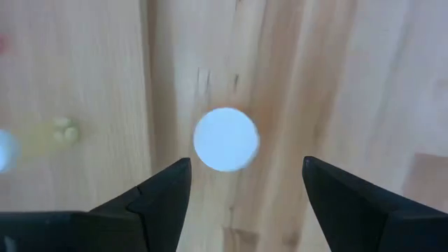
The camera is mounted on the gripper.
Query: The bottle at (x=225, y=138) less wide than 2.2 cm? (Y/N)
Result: N
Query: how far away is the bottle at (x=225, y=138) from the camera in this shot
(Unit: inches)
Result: Around 6 in
